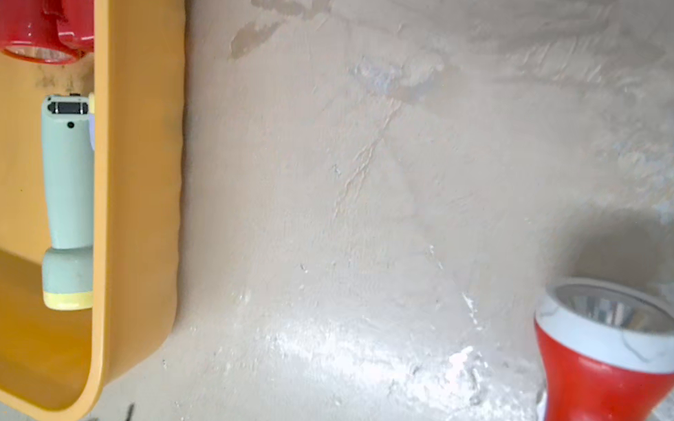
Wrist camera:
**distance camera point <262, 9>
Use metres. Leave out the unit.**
0.247

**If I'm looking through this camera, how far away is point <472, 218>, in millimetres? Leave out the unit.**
213

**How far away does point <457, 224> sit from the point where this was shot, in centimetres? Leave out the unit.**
21.7

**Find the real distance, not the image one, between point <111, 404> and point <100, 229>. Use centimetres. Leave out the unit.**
18.2

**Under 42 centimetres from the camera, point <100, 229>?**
Yes.

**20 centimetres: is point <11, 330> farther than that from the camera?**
Yes.

